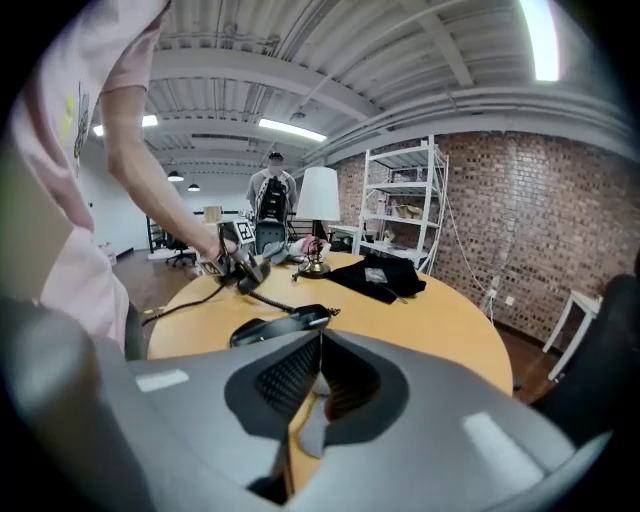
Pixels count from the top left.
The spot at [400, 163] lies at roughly 1.9 m from the camera.
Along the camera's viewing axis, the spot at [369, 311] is 0.4 m out.
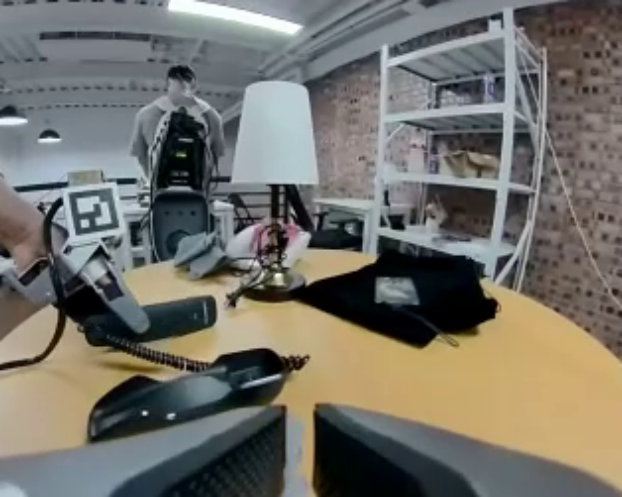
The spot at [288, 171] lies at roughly 0.5 m from the camera.
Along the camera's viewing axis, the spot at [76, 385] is 0.3 m out.
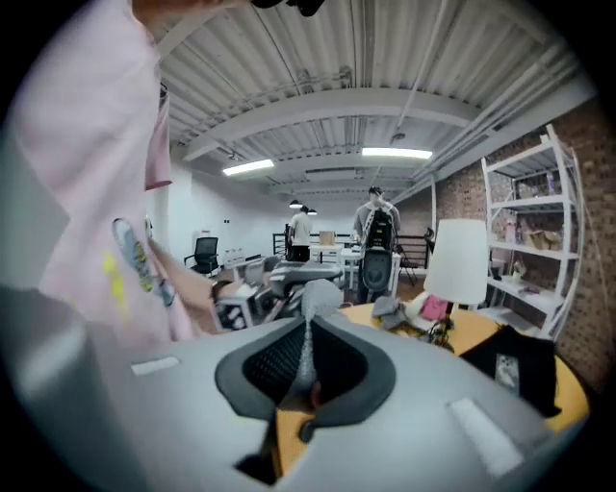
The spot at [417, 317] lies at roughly 0.4 m from the camera.
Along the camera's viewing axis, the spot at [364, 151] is 2.0 m out.
